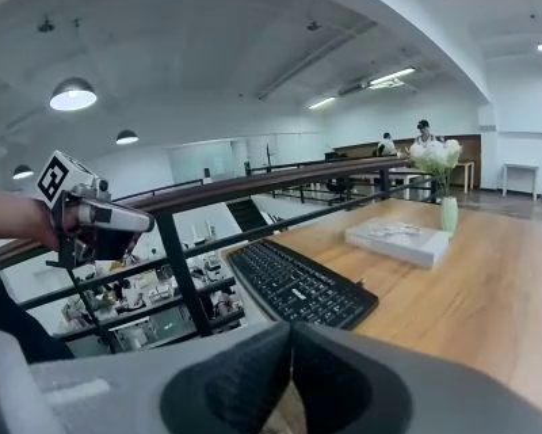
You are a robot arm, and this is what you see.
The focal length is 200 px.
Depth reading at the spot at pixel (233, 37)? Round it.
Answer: 298 centimetres
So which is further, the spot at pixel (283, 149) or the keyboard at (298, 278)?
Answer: the spot at pixel (283, 149)
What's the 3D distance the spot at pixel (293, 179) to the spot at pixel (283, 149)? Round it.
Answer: 539 centimetres
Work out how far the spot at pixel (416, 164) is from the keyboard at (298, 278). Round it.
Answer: 52 centimetres
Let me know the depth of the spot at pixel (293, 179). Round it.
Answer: 89 centimetres
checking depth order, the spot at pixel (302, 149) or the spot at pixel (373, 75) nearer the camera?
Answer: the spot at pixel (373, 75)
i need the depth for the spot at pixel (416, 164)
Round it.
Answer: 54 centimetres
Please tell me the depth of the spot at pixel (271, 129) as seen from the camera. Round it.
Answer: 596 centimetres
